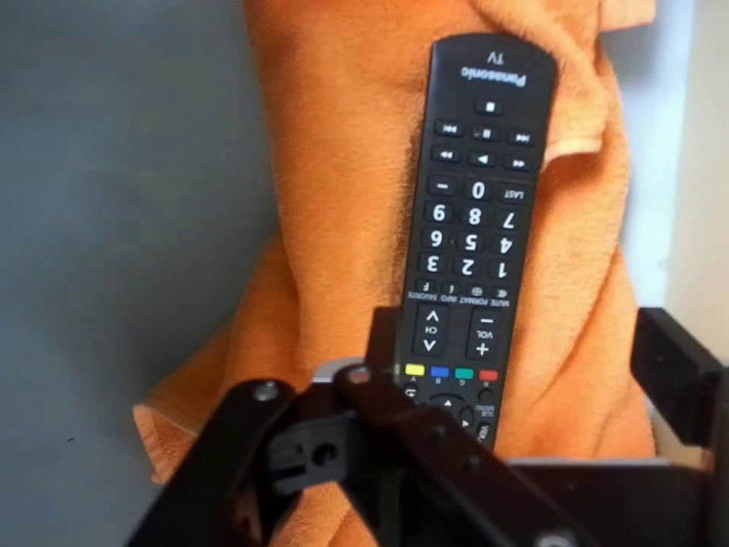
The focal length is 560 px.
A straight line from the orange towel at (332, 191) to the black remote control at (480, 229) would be 61 mm long.
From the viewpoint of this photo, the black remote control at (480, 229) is 221 mm away.
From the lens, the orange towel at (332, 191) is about 205 mm away.
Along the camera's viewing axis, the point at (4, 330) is 283 mm out.
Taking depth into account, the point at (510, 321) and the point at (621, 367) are 64 mm apart.
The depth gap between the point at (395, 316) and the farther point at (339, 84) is 49 mm.
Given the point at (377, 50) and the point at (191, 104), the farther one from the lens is the point at (191, 104).
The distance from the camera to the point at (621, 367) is 247 mm.
